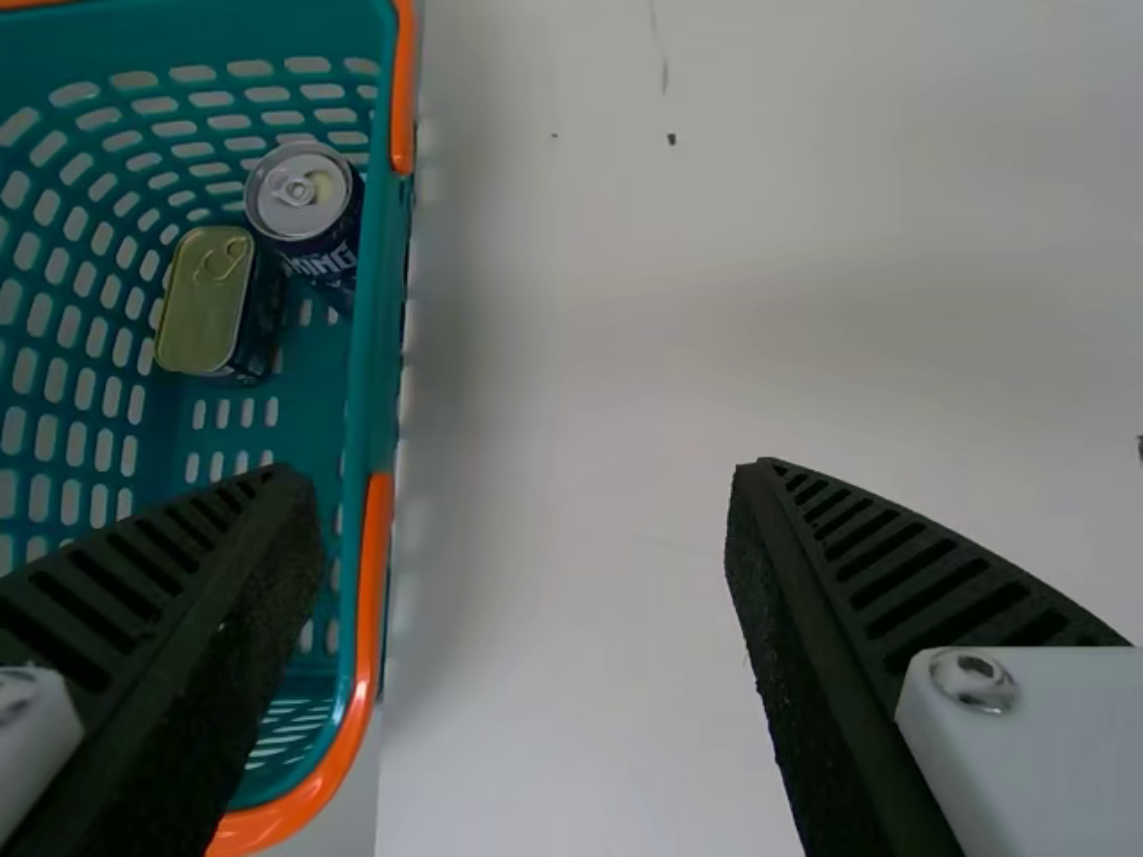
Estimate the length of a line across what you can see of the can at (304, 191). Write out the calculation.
Physical size: about 6.7 cm
Opposite edges: (296, 278), (309, 141)
Size in the image = sqrt((309 - 296)^2 + (278 - 141)^2) = 138 px
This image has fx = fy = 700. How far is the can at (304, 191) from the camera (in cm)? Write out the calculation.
Depth = focal length * physical size / size in the image = 700 * 6.7 / 138 = 34.0 cm
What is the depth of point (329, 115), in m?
0.407
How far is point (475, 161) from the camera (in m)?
0.346
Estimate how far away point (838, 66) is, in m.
0.339
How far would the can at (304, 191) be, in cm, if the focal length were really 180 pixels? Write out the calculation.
Depth = focal length * physical size / size in the image = 180 * 6.7 / 138 = 8.7 cm
